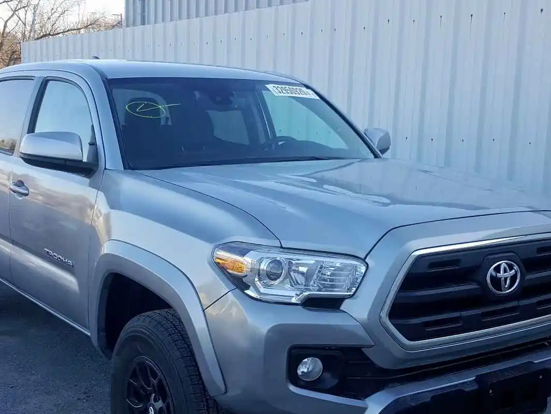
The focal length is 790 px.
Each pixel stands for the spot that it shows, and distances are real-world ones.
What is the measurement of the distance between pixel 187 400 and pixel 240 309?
47 cm

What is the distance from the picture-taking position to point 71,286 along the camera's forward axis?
392 centimetres

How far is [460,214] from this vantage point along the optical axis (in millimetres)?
3037

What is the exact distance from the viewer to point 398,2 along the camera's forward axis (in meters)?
7.36

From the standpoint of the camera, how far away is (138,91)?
4.19 metres

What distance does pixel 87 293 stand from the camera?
3.73 m

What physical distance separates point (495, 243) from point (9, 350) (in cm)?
375

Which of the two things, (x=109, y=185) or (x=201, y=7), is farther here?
(x=201, y=7)

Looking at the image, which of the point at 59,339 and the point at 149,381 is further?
the point at 59,339

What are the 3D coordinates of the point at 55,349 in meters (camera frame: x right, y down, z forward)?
(-1.56, 1.01, 5.49)

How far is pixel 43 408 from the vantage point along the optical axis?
4.44 meters

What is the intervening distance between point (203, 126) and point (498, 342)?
1.96 metres

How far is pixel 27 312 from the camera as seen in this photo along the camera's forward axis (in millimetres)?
6403

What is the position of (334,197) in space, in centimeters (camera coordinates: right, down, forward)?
(23, -4, 316)

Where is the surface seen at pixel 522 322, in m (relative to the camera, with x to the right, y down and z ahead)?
(0.95, 0.44, 3.06)

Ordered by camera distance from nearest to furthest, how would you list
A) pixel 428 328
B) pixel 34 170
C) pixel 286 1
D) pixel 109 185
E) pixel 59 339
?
1. pixel 428 328
2. pixel 109 185
3. pixel 34 170
4. pixel 59 339
5. pixel 286 1

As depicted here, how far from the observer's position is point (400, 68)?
7.39m

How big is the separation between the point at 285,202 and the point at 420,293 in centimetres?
65

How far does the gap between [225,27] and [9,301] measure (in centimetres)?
435

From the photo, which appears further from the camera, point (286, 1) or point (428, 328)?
point (286, 1)

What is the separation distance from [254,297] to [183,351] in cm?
43

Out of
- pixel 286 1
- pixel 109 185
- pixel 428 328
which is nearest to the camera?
pixel 428 328

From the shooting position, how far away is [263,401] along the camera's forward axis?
2.70 m
